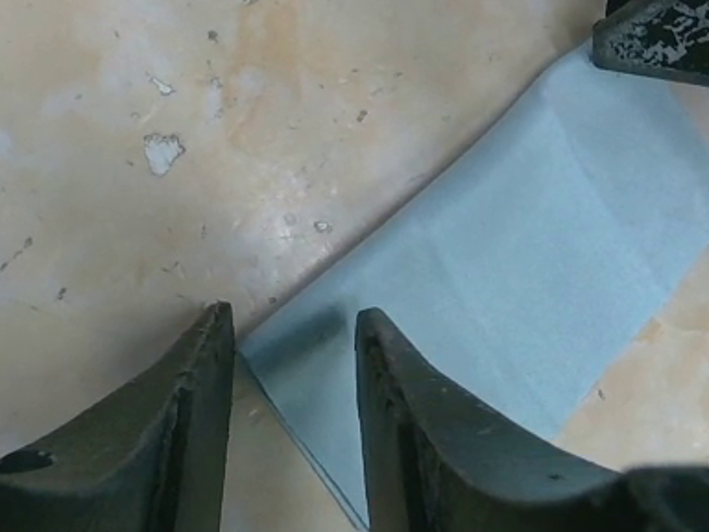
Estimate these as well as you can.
### If you measured from the camera, would the point at x=469, y=272 or the point at x=63, y=531 be closer?
The point at x=63, y=531

### Report the point-to-point distance between the point at x=348, y=510 and the point at x=148, y=159. I need it in meters.
0.087m

### camera to the point at x=290, y=440 distance pls
I need it in meters.
0.156m

